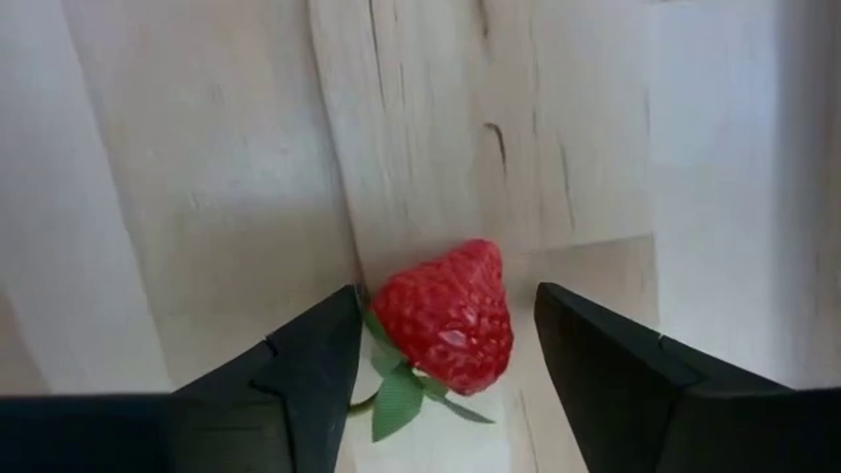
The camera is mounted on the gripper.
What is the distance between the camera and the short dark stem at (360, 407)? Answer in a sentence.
Relative to the camera, the short dark stem at (360, 407) sits at a depth of 11.5 cm.
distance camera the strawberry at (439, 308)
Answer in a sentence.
Along the camera's viewing axis, the strawberry at (439, 308) is 9.4 cm out.
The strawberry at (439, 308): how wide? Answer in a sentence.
The real-world width of the strawberry at (439, 308) is close to 2.7 cm.
